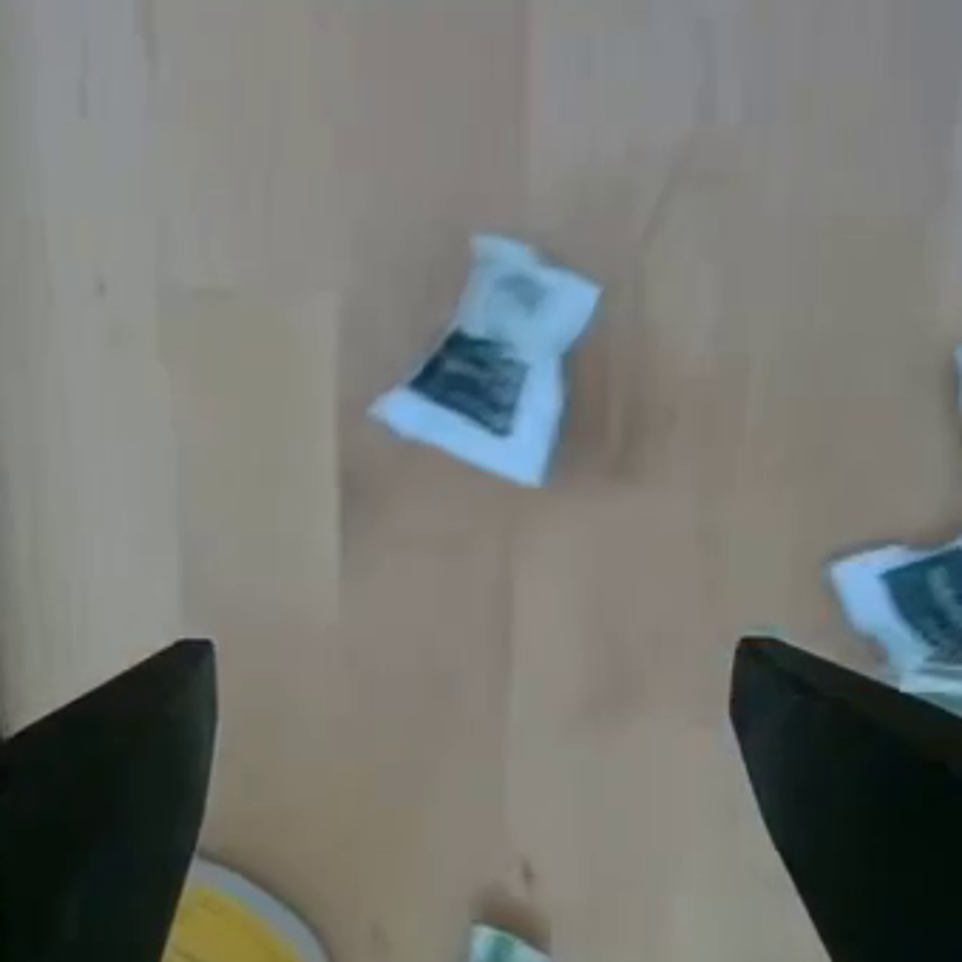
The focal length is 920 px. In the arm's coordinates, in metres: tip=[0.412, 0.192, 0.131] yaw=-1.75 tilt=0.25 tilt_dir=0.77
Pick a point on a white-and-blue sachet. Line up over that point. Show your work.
White-and-blue sachet: at (489, 364)
Going straight down, the gripper lands at: (531, 488)
Error right in the image ≈ -0.011 m
Error up in the image ≈ 0.031 m
Image right, in the arm's axes = (cos(yaw), sin(yaw)) = (cos(-1.75), sin(-1.75)) = (-0.178, -0.984)
Image up, in the arm's axes = (-sin(yaw), cos(yaw)) = (0.984, -0.178)
Move = error right × image right + error up × image up = -0.011 × (-0.178, -0.984) + 0.031 × (0.984, -0.178) = (0.032, 0.005) m
Target = tip + move = (0.412, 0.192) + (0.032, 0.005) = (0.444, 0.197) m
Length of the move = √(0.032² + 0.005²) = 0.032 m
Already lined up (within 0.02 m)? 0.032 ≥ 0.02, so no
